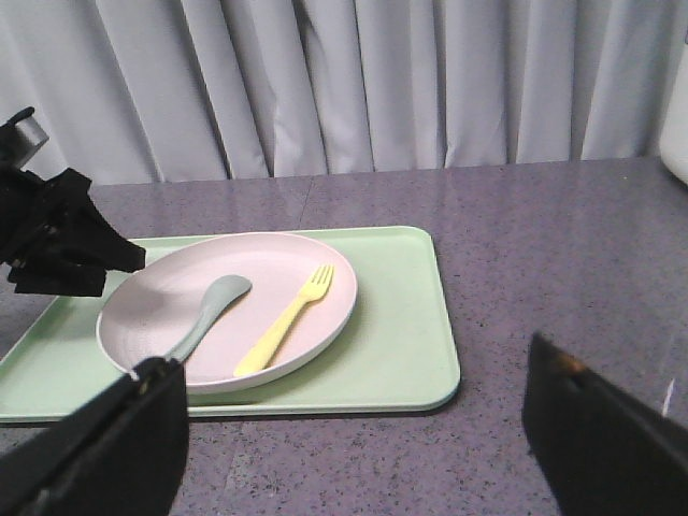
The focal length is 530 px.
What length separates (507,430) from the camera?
1.182ft

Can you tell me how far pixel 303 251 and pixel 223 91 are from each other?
31.4 centimetres

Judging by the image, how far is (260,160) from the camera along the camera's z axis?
799 mm

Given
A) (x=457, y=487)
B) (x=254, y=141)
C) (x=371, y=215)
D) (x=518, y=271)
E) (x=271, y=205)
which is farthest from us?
(x=254, y=141)

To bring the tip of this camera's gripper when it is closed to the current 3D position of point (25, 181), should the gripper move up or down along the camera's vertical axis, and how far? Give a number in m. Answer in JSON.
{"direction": "up", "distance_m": 0.080}

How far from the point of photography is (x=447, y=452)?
13.74 inches

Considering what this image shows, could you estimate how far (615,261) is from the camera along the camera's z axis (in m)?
0.525

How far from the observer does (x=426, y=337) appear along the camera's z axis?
44.5 cm

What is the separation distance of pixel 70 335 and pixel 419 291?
1.071 feet

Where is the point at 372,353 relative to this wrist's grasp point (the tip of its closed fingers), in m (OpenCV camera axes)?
(0.023, 0.056, 0.317)

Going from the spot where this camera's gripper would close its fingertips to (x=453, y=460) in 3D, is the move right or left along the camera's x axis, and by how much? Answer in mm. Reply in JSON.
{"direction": "right", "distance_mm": 70}

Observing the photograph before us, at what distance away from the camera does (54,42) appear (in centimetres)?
71.8

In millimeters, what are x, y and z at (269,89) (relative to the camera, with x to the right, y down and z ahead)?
(-100, -219, 747)

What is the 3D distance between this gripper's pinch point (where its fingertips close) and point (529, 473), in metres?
0.266

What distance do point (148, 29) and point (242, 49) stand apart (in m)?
0.120

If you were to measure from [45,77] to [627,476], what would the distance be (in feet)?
2.790

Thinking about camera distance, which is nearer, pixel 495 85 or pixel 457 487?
pixel 457 487

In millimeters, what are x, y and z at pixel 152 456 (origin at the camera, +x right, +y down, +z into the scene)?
(-35, 39, 99)

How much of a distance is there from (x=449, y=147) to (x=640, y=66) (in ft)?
0.844

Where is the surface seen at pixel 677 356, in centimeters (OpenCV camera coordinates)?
(25.7, 8.4, 40.6)

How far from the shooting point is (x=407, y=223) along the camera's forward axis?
63.8cm

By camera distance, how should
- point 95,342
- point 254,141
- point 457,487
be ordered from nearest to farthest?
1. point 457,487
2. point 95,342
3. point 254,141

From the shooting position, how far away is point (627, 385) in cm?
38.6

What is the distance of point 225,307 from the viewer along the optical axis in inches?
19.55

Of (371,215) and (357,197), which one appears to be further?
(357,197)

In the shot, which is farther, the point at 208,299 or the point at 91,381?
the point at 208,299

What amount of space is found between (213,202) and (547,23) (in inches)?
19.35
